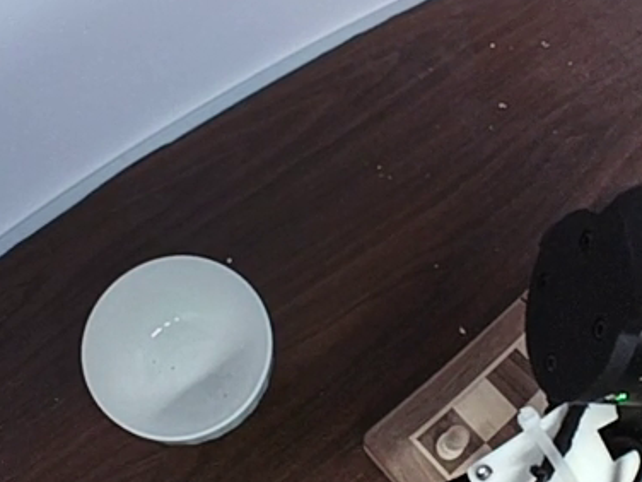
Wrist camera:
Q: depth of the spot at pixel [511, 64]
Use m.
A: I'd say 0.529 m.
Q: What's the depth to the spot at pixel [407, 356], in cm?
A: 38.5 cm or so.
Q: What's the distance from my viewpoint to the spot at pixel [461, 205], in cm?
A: Roughly 44.6 cm from the viewpoint.
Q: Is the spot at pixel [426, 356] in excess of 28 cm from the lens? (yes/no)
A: yes
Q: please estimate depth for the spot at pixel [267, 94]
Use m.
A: 0.519 m, roughly.
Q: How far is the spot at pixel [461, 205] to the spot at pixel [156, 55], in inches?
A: I'd say 11.2 in.
